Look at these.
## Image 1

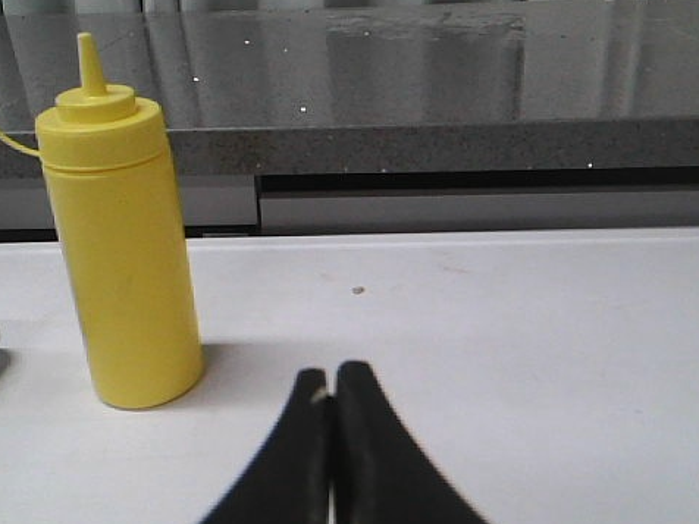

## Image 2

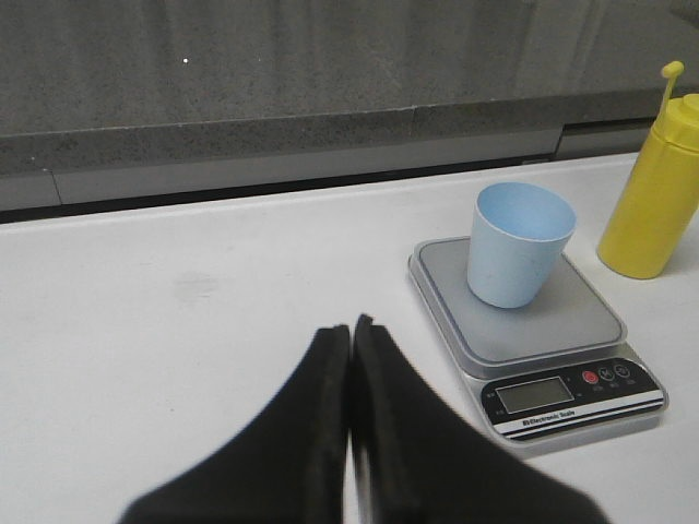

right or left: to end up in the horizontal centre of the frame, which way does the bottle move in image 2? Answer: left
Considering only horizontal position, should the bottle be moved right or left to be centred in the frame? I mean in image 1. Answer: right
